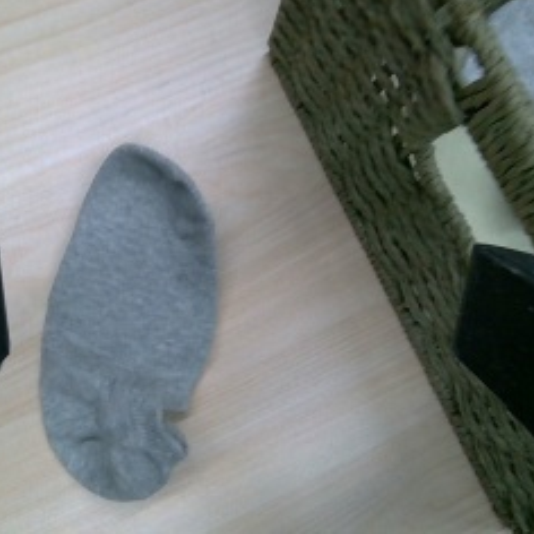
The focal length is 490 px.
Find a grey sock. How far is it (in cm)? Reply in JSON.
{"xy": [132, 311], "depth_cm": 22.9}
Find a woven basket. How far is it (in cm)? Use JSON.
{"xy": [360, 41], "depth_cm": 17.1}
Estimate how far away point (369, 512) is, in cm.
22.3
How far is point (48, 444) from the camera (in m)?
0.22
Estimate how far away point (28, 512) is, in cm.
21.7
